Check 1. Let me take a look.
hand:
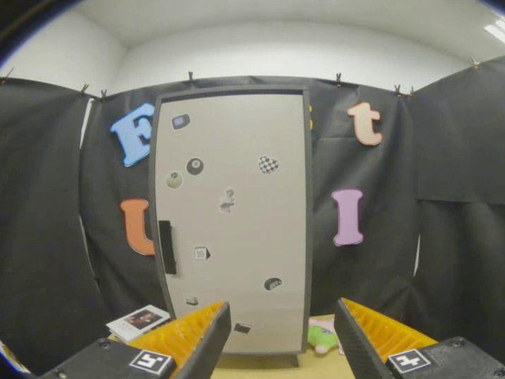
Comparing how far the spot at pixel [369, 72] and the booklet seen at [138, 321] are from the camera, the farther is the spot at pixel [369, 72].
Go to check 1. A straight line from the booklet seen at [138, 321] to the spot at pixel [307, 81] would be 154.0 cm long.
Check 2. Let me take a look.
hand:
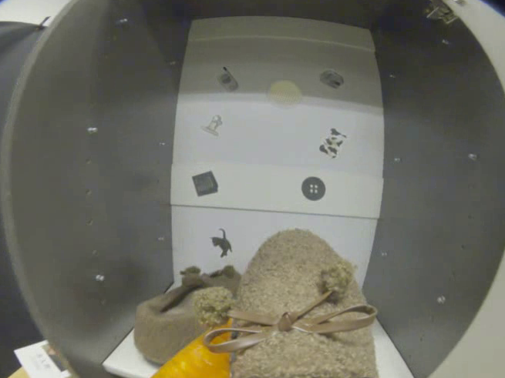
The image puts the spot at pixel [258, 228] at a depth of 37.9 cm.
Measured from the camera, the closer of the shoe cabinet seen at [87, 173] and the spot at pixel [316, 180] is the shoe cabinet seen at [87, 173].
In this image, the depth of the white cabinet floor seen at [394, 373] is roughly 15.8 cm.
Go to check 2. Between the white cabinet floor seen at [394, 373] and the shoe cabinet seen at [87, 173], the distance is 40.0 cm.
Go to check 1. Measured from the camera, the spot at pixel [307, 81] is 110.0 cm away.
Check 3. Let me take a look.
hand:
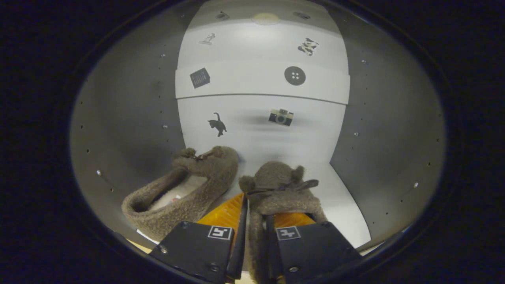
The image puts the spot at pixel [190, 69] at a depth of 17.5 cm.
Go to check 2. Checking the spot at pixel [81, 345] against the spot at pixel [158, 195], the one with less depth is the spot at pixel [81, 345].
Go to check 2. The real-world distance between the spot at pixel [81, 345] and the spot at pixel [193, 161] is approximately 33.2 cm.
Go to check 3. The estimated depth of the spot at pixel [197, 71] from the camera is 17.9 cm.
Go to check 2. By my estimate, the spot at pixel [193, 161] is 38.4 cm from the camera.
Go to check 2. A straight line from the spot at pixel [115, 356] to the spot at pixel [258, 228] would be 29.0 cm long.
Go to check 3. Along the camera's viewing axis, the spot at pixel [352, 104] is 18.2 cm out.
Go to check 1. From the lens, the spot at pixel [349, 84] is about 108.0 cm away.
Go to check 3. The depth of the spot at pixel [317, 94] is 19.4 cm.
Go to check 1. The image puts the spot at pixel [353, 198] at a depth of 106.7 cm.
